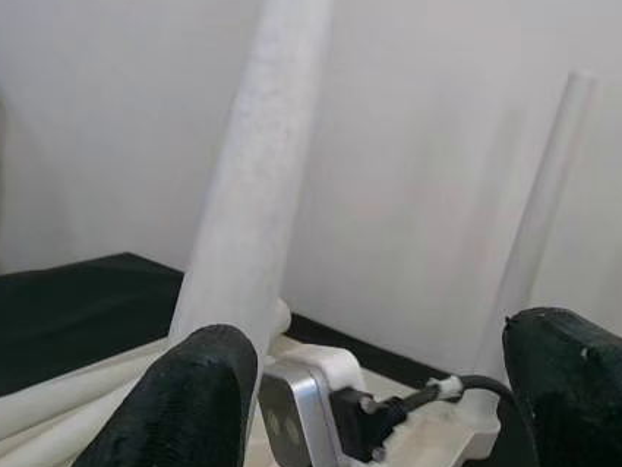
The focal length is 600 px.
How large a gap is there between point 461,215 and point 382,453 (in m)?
0.590

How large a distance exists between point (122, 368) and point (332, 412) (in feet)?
1.228

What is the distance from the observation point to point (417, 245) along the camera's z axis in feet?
2.666

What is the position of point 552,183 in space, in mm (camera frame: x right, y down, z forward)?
(237, -49, 577)

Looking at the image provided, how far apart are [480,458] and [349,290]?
1.150 feet

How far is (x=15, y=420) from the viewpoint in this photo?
0.430 metres

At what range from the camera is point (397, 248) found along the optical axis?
0.824 metres

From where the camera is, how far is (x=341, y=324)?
2.861 ft

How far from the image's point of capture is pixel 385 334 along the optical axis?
84.6cm

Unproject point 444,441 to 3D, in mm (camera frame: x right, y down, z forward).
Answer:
(126, 196, 547)

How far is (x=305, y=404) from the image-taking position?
22.5cm

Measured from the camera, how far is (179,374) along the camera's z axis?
0.077 meters

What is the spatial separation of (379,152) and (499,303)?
287 millimetres

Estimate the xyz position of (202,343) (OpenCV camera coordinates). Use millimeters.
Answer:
(-16, 16, 87)

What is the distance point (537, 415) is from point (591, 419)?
0.012 m

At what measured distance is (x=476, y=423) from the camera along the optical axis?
572mm

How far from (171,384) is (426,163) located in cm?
74.9

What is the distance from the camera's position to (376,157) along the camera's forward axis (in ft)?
2.687
